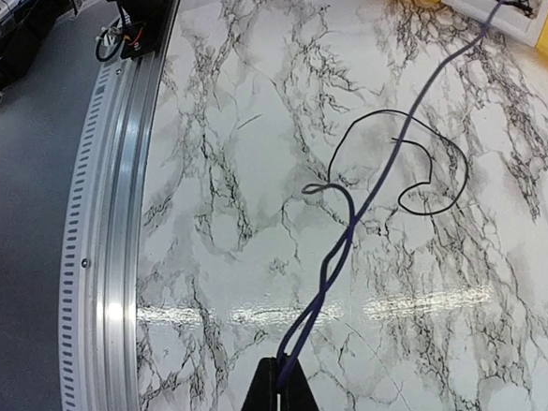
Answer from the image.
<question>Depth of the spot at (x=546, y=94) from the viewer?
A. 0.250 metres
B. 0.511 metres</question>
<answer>A. 0.250 metres</answer>
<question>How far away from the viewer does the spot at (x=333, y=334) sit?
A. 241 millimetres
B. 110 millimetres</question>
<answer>A. 241 millimetres</answer>
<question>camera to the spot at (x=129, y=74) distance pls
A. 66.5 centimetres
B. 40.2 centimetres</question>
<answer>B. 40.2 centimetres</answer>
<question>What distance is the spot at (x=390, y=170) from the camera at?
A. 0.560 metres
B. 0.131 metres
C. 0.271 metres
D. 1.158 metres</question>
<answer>C. 0.271 metres</answer>
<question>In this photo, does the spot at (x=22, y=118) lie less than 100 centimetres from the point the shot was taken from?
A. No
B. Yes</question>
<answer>B. Yes</answer>
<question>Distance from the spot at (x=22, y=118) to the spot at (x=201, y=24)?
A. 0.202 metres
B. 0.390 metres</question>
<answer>B. 0.390 metres</answer>
